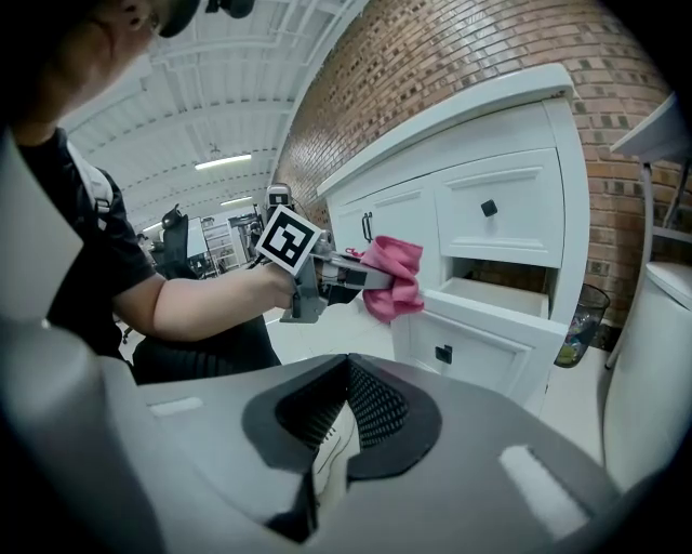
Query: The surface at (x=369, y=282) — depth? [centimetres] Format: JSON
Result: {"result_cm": 22.1}
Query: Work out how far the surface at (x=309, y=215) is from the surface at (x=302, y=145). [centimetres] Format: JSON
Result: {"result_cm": 109.8}
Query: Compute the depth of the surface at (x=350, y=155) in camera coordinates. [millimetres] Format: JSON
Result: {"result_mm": 1243}
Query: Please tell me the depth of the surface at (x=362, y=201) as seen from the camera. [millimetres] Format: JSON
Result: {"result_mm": 629}
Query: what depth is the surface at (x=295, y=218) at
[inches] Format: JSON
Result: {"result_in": 7.3}
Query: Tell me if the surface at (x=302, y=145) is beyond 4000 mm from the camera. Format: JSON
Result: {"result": false}
